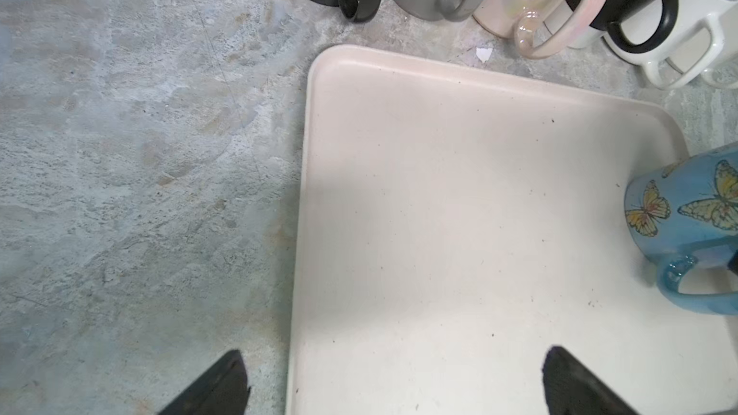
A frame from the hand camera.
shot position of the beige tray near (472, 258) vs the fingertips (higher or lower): higher
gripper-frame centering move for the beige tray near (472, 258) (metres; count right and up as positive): (0.06, -0.07)
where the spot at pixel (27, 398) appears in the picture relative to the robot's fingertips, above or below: below
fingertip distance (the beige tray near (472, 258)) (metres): 0.15
